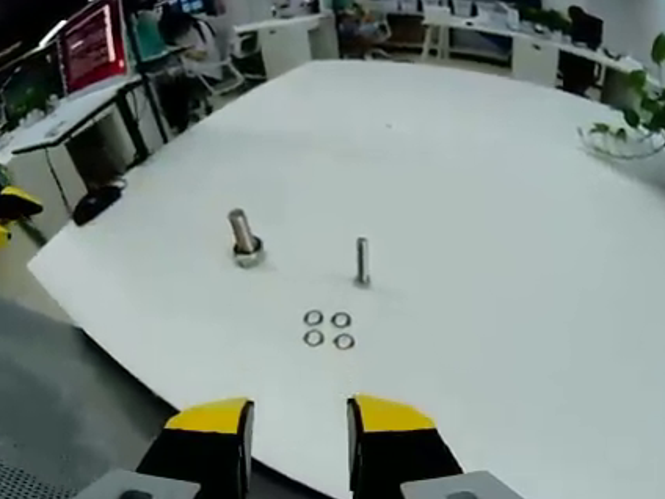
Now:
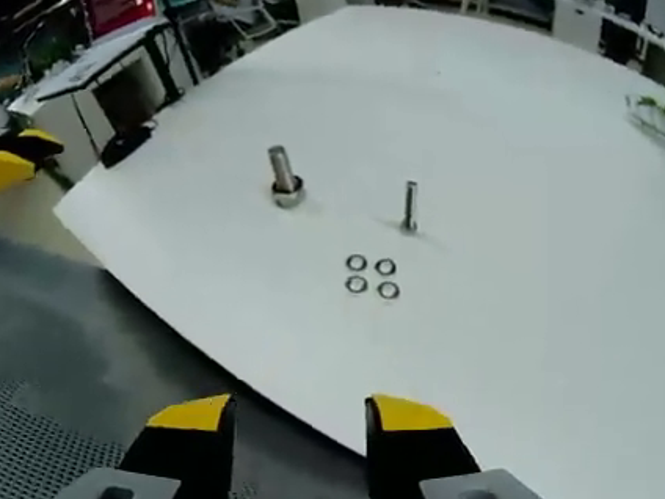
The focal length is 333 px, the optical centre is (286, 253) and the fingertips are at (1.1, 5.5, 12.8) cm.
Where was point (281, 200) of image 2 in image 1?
[242, 260]
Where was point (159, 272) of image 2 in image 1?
[129, 330]
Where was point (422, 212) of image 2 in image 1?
[375, 266]
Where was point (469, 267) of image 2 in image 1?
[423, 314]
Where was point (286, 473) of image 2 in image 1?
out of view
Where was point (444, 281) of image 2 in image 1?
[399, 329]
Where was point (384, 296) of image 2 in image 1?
[340, 347]
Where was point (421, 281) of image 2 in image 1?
[377, 330]
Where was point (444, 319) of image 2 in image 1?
[401, 364]
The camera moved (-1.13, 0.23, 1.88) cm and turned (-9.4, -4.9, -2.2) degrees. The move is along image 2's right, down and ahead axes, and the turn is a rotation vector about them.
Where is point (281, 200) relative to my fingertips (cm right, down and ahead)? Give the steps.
In image 1: (242, 260)
Lens distortion: small
With the camera's turn undone = (242, 260) rotated by (9.4, 4.9, 2.2) degrees = (271, 204)
Disparity in x = 271 - 281 = -10 px
Pixels from centre = 271 - 286 = -15 px
Depth = (focal length · move right - pixels from centre · move ahead) / disparity = (333 · (-1.13) - (-15) · 1.88) / (-10) = (-376.29 - (-28.2)) / (-10) = -348.09 / (-10) = 34.8 cm
Right of the camera ≈ -0.6 cm
Down from the camera ≈ -5.7 cm
Offset = (right, down, depth) - fingertips = (-0.6, -5.7, 34.8) - (1.1, 5.5, 12.8) = (-1.7, -11.2, 22.0) cm
Would the fingertips close on that exact spot? no
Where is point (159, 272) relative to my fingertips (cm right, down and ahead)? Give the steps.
In image 1: (129, 330)
Lens distortion: too large to triangulate
Depth ≈ 34.7 cm
Right of the camera ≈ -14.0 cm
Down from the camera ≈ 2.0 cm
Offset = (right, down, depth) - fingertips = (-14.0, 2.0, 34.7) - (1.1, 5.5, 12.8) = (-15.1, -3.5, 21.9) cm
Would the fingertips close on that exact spot? no
